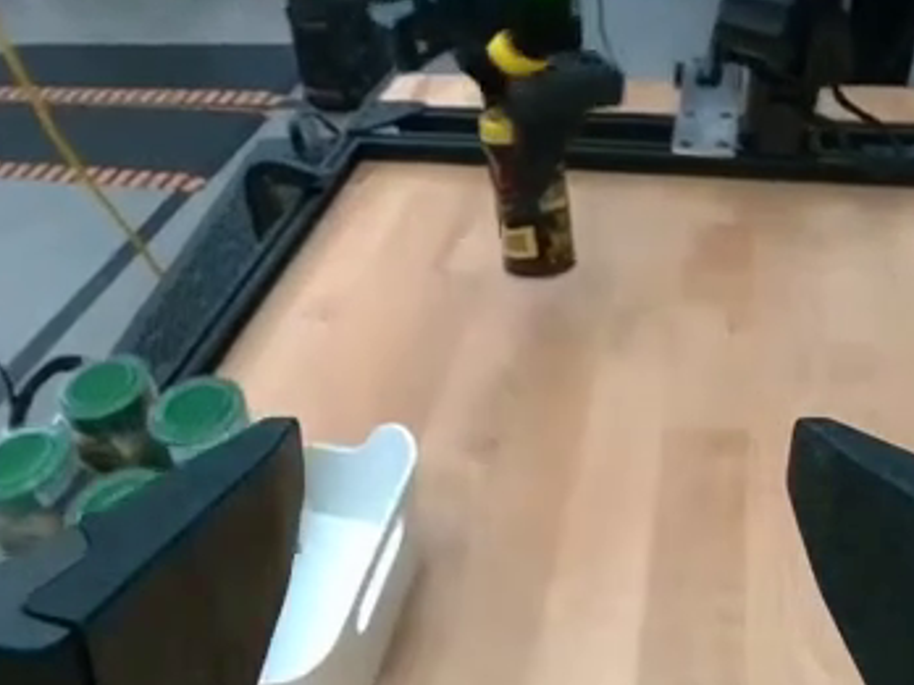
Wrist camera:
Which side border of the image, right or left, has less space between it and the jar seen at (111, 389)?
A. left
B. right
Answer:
A
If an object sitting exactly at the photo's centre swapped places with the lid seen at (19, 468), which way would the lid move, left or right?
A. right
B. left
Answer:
A
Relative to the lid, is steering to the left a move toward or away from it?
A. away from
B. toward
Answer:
B
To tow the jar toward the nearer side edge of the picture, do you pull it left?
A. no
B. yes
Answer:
B
